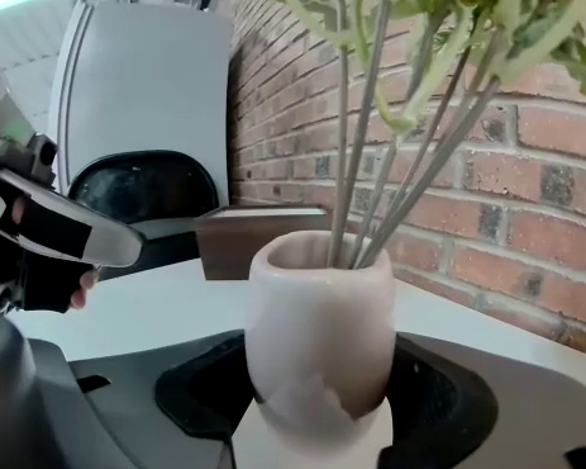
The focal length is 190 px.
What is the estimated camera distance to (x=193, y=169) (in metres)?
0.528

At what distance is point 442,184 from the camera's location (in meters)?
0.196

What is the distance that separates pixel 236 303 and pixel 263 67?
0.634 metres

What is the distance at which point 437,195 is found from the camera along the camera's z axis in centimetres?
20.4

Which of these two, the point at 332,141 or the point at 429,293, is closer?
the point at 429,293

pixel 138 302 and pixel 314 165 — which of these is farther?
pixel 314 165

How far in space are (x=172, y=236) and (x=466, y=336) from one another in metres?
0.687

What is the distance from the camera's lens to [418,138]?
208 mm

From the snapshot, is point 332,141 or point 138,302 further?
point 332,141

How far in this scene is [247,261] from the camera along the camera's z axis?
0.274m

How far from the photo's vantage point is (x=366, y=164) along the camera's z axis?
0.284 meters

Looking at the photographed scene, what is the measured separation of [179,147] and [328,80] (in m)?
0.466

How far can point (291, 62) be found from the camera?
37.5cm

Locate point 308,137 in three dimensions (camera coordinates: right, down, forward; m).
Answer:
(0.029, -0.206, 0.381)

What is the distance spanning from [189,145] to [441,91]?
2.080 feet

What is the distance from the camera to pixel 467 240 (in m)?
0.179

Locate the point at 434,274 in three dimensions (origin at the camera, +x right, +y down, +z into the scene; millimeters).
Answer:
(194, 55, 219)
